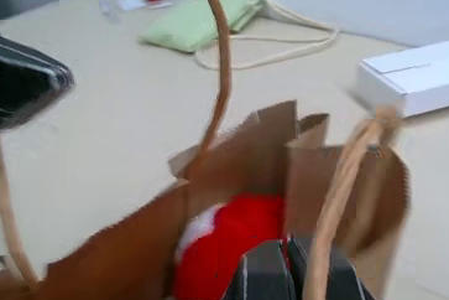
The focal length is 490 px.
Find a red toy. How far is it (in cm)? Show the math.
Position in the image: (214, 242)
Opposite edges: (173, 292), (269, 196)
Size in pixels = sqrt((269 - 173)^2 + (292 - 196)^2) = 136 px
True size ≈ 7.6 cm
Depth = focal length * true size / size in pixels = 490 * 7.6 / 136 = 27.4 cm
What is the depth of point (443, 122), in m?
0.506
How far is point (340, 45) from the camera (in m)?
0.683
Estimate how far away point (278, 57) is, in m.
0.662
